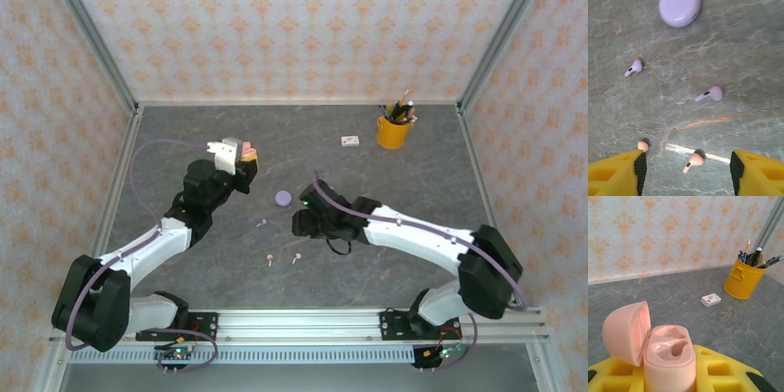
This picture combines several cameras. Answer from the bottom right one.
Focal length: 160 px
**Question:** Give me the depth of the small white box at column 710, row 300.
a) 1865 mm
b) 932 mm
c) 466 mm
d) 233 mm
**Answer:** c)

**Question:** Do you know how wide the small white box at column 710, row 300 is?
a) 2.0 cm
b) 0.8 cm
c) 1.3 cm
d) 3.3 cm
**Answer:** d)

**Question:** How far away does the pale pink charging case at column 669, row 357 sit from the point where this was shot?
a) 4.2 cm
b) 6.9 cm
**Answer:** b)

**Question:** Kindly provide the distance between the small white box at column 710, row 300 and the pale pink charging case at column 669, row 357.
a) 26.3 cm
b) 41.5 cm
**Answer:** b)

